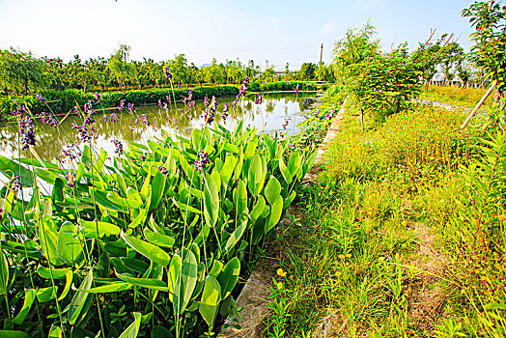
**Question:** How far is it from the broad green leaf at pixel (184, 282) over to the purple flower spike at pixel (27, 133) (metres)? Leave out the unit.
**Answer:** 1.08

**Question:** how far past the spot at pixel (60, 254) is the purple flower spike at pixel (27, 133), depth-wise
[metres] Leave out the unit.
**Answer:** 0.21

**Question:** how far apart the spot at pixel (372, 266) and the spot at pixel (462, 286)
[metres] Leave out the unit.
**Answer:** 0.39

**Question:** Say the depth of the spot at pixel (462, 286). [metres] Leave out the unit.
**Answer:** 1.36

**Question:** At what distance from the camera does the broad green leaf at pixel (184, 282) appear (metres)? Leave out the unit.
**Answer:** 1.16

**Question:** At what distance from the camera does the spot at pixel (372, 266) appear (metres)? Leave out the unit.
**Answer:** 1.50

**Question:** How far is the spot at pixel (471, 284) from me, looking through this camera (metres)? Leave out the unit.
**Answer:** 1.34

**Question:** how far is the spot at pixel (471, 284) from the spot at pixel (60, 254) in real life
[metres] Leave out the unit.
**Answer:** 1.83

